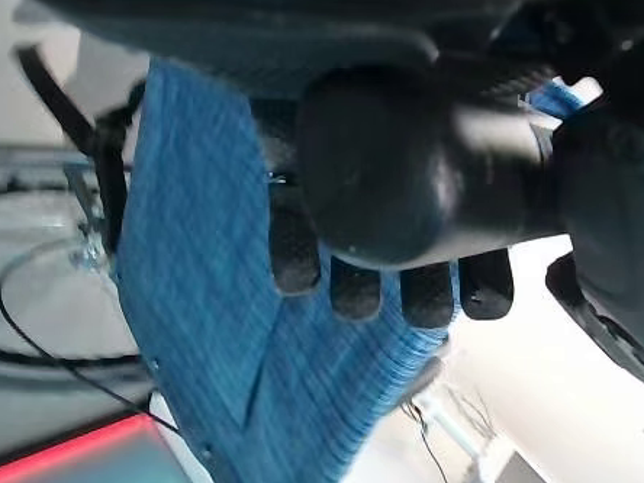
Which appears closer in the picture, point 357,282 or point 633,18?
point 633,18

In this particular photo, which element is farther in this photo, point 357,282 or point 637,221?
point 357,282

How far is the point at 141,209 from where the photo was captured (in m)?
0.489

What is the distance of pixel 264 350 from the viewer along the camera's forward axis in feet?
1.115

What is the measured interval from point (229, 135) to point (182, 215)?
0.115m

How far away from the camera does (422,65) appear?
64 mm

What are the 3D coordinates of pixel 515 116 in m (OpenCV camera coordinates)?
(0.035, -0.023, 0.076)

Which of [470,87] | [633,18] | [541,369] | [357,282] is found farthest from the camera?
[541,369]

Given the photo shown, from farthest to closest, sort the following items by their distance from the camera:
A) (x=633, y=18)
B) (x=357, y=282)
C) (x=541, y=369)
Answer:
1. (x=541, y=369)
2. (x=357, y=282)
3. (x=633, y=18)

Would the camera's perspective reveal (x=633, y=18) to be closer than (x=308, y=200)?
Yes

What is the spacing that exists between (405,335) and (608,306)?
0.507 feet

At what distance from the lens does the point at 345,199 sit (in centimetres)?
6.8

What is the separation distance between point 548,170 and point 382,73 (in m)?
0.039

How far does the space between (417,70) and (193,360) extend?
433 mm

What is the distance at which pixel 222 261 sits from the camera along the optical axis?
38.1cm

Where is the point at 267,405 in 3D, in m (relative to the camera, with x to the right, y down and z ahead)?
(-0.039, 0.122, 0.341)

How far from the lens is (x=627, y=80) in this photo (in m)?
0.055

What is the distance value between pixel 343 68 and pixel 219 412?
40.8 centimetres

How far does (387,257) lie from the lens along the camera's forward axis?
67 mm

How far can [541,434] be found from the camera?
5.170 feet

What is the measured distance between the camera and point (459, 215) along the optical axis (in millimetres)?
62

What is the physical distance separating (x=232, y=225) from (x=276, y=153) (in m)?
0.267

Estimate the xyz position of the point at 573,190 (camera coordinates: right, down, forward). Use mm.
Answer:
(42, -9, 68)
